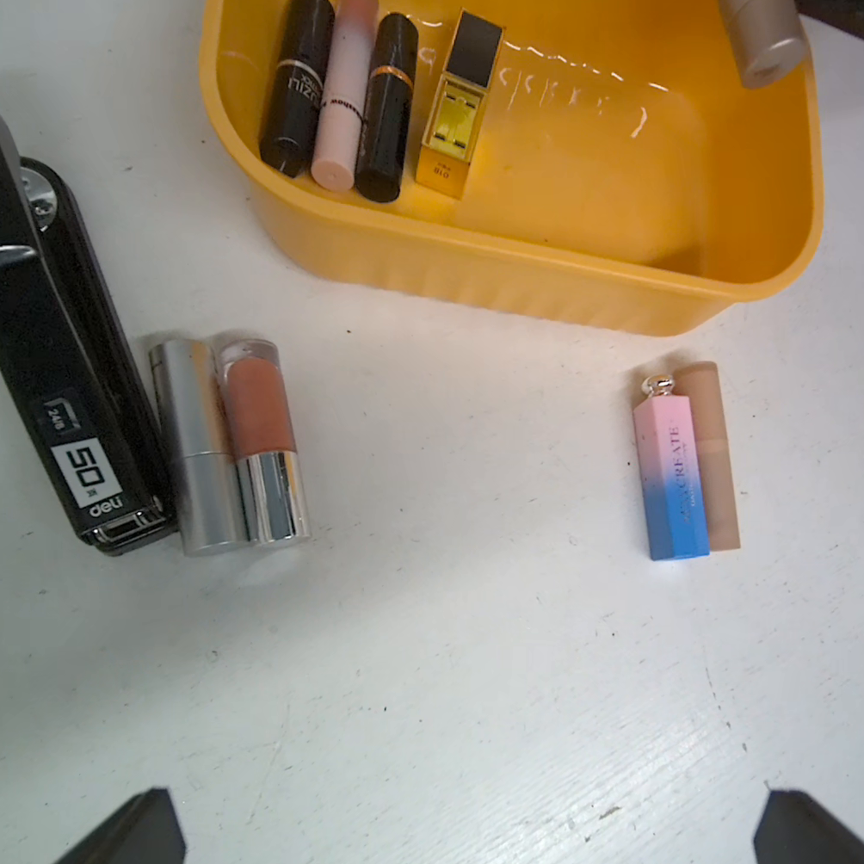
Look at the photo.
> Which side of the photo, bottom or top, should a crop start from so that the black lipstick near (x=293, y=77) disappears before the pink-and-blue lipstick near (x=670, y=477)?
Top.
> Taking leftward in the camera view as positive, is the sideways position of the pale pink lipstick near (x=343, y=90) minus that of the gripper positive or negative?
Positive.
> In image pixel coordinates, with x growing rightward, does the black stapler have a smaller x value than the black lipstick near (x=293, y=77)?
Yes.
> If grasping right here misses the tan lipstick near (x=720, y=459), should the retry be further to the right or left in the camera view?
Right.
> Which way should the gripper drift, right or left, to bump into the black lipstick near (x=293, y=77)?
Left.
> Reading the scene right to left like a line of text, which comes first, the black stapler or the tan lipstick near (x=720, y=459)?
The tan lipstick.
